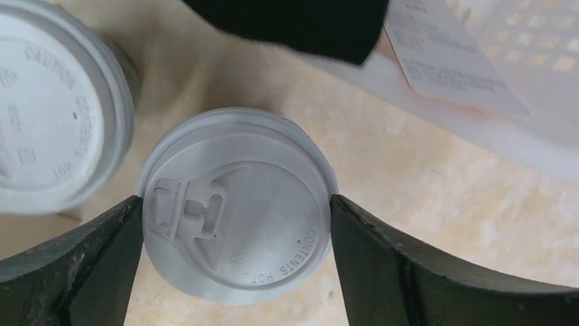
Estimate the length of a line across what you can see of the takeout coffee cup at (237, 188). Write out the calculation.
Physical span ≈ 8.3 cm
Opposite edges: (225, 303), (246, 108)
Apparent span = sqrt((246 - 225)^2 + (303 - 108)^2) = 196 px
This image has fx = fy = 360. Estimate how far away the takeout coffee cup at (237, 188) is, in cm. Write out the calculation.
Distance = focal length * physical span / apparent span = 360 * 8.3 / 196 = 15.2 cm
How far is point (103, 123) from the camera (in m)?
0.136
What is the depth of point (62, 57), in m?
0.127
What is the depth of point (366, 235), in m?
0.103
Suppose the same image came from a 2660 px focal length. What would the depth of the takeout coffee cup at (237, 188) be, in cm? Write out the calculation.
Distance = focal length * physical span / apparent span = 2660 * 8.3 / 196 = 112.6 cm
